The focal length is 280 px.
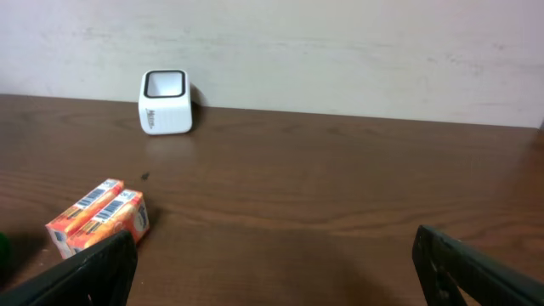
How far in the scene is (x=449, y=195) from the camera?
1.266 ft

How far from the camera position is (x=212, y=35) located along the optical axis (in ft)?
1.782

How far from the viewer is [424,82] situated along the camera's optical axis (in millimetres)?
569

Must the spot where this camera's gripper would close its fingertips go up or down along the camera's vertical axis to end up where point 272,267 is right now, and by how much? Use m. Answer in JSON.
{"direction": "down", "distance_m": 0.080}

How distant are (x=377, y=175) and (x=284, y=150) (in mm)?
154

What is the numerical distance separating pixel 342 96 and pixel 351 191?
27.6cm

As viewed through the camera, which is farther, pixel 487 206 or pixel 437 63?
pixel 437 63

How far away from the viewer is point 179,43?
55.4 cm

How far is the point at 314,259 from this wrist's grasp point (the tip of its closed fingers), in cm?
21.0

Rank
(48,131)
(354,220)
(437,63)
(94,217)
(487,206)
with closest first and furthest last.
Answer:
(94,217) < (354,220) < (487,206) < (48,131) < (437,63)

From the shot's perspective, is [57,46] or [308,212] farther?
[57,46]

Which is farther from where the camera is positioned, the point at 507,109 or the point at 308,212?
the point at 507,109

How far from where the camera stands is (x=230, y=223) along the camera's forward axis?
1.054 ft

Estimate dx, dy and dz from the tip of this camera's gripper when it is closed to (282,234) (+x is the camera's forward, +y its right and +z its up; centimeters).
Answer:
(21.7, 1.5, -5.8)

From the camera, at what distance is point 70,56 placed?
22.85 inches

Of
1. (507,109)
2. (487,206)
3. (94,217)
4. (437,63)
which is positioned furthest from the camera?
(507,109)

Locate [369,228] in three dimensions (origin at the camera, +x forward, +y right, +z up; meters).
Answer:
(0.326, 0.118, -0.090)

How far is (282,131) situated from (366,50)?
9.13 inches

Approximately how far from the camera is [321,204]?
358 mm

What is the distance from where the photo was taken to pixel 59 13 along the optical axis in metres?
0.537

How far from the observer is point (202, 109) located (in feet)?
1.998

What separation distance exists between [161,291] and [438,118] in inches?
24.63

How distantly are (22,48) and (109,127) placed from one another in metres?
0.285

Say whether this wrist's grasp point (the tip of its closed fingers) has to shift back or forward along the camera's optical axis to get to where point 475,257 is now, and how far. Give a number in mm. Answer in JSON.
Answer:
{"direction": "back", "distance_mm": 25}

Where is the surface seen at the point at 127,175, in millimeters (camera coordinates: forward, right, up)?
(391, -203, -34)

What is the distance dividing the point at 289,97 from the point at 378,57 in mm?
195

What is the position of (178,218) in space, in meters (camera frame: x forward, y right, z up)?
(0.325, -0.107, -0.079)
